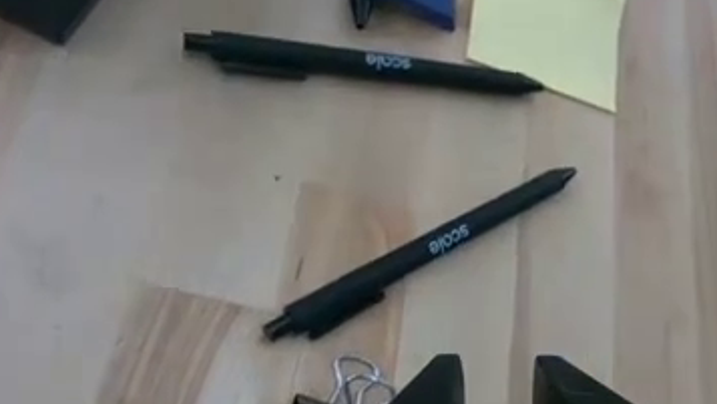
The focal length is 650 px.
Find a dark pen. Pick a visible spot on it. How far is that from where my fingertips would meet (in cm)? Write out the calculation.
Where the fingertips would meet: at (502, 383), depth ~ 11.0 cm
Dark pen: at (260, 55), depth ~ 23.1 cm
Forward = object depth - fingertip depth = 23.1 - 11.0 = 12.1 cm
Right of the fingertips ~ -7.5 cm
Down from the fingertips ~ -9.5 cm
Total distance = sqrt(forward**2 + right**2 + down**2) = sqrt(12.1**2 + (-7.5)**2 + (-9.5)**2) = 17.1 cm
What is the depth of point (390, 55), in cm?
25.1
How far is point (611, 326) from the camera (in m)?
0.264
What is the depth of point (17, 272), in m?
0.186
